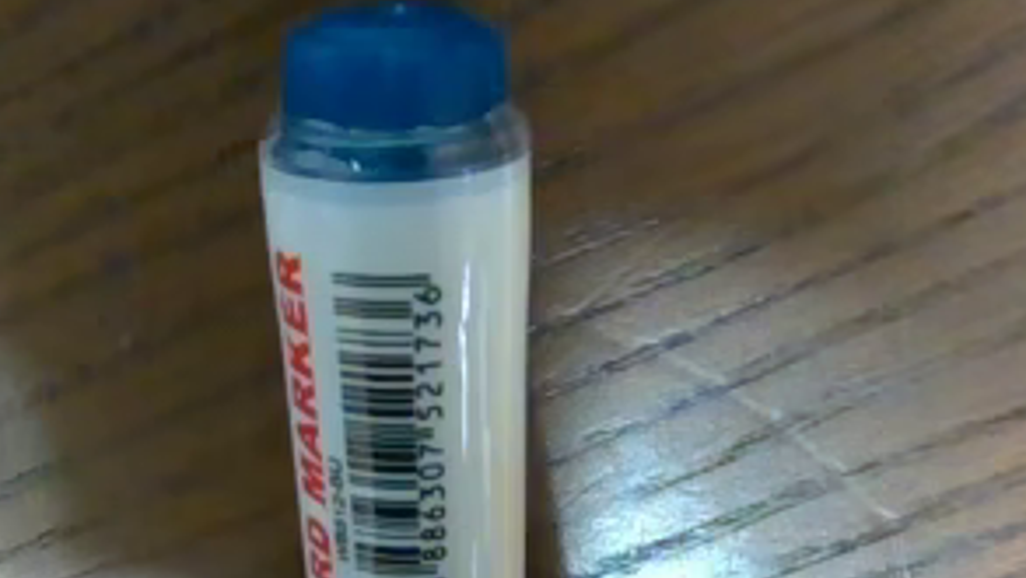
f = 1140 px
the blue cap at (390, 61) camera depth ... 66 millimetres
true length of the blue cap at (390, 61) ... 13 millimetres
